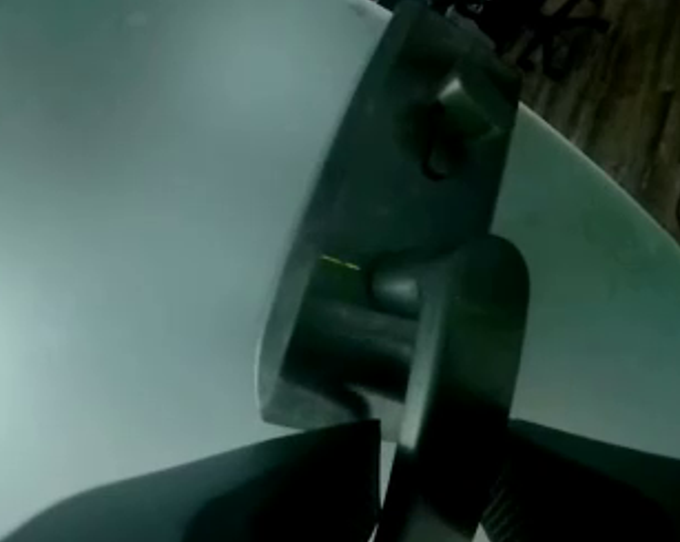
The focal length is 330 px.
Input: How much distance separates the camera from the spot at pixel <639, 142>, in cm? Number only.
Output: 86.6
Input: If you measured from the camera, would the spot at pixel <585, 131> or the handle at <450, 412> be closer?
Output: handle at <450, 412>
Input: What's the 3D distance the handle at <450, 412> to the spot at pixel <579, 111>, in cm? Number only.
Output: 174.6
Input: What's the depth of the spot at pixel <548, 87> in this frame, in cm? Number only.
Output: 145.7
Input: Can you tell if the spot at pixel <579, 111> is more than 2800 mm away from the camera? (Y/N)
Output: N
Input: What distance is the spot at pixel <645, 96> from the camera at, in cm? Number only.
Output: 85.6
